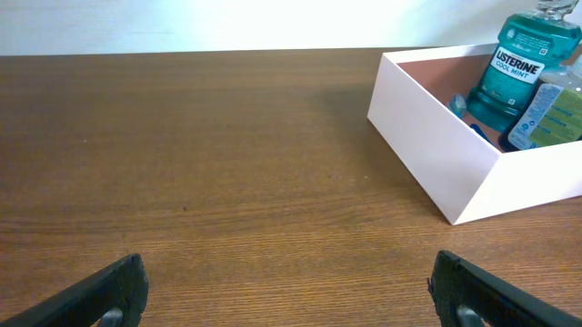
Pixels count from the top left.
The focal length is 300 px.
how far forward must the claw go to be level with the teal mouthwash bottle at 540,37 I'd say 27.9 centimeters.
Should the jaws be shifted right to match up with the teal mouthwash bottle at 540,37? Yes.
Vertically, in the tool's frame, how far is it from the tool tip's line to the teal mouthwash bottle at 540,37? Shift 5.6 centimeters up to line up.
